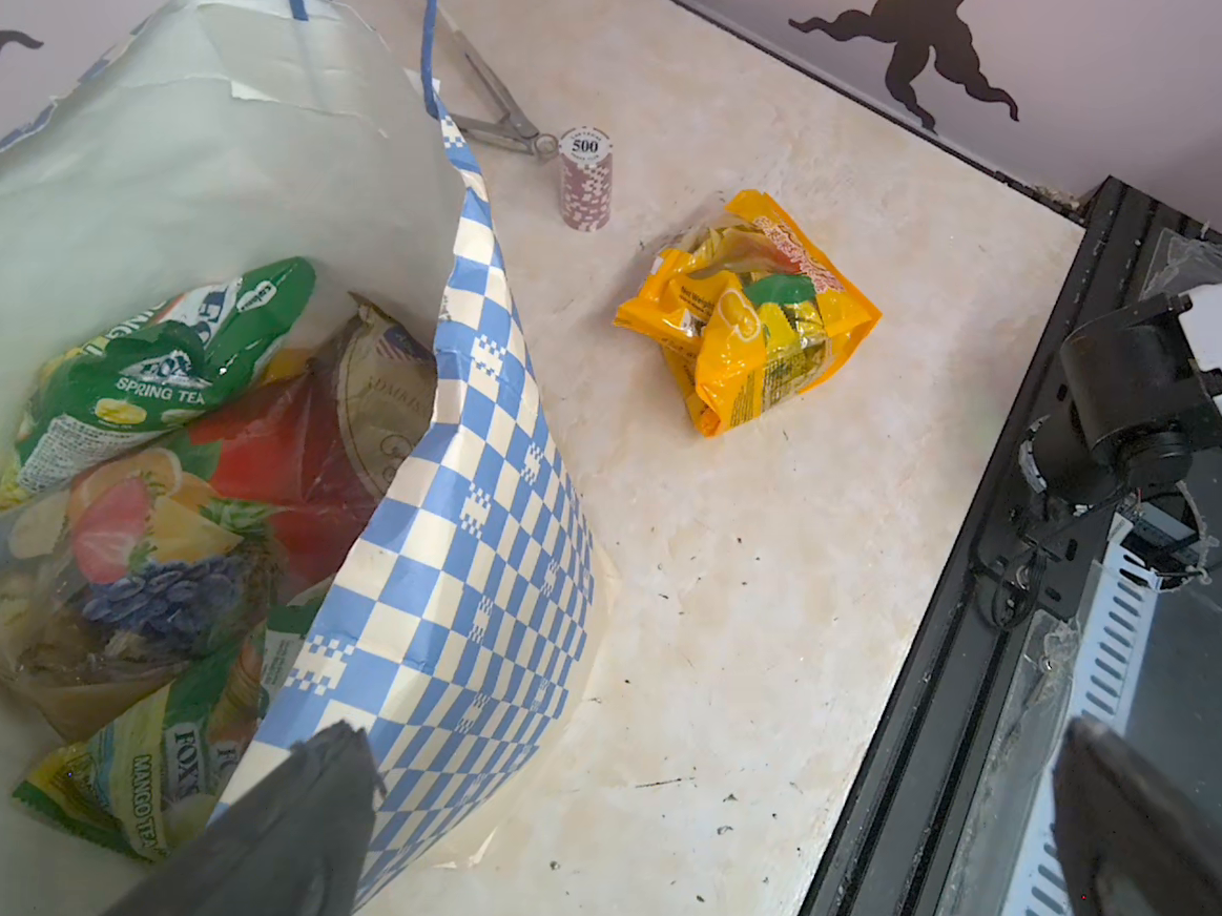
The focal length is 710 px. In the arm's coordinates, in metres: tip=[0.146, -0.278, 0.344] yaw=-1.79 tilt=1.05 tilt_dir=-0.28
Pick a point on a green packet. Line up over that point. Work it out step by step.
Green packet: pixel (179, 357)
Spot straight below the gripper: (631, 839)
Gap right in the picture ≈ -0.216 m
Gap up in the picture ≈ 0.168 m
Picture right, in the arm's axes = (cos(yaw), sin(yaw)) = (cos(-1.79), sin(-1.79)) = (-0.217, -0.976)
Picture up, in the arm's axes = (-sin(yaw), cos(yaw)) = (0.976, -0.217)
Move = gap right * picture right + gap up * picture up = -0.216 * (-0.217, -0.976) + 0.168 * (0.976, -0.217) = (0.211, 0.174) m
New position = tip + move = (0.146, -0.278) + (0.211, 0.174) = (0.357, -0.104) m
Distance to move = sqrt(0.211^2 + 0.174^2) = 0.273 m
Lined up to begin with (within 0.02 m)? 0.273 >= 0.02, so no
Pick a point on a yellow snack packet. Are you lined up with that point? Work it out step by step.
Yellow snack packet: pixel (739, 274)
Spot straight below the gripper: (631, 839)
Gap right in the picture ≈ 0.051 m
Gap up in the picture ≈ 0.285 m
Picture right, in the arm's axes = (cos(yaw), sin(yaw)) = (cos(-1.79), sin(-1.79)) = (-0.217, -0.976)
Picture up, in the arm's axes = (-sin(yaw), cos(yaw)) = (0.976, -0.217)
Move = gap right * picture right + gap up * picture up = 0.051 * (-0.217, -0.976) + 0.285 * (0.976, -0.217) = (0.267, -0.112) m
New position = tip + move = (0.146, -0.278) + (0.267, -0.112) = (0.413, -0.390) m
Distance to move = sqrt(0.267^2 + (-0.112)^2) = 0.290 m
Lined up (within 0.02 m)? 0.290 >= 0.02, so no
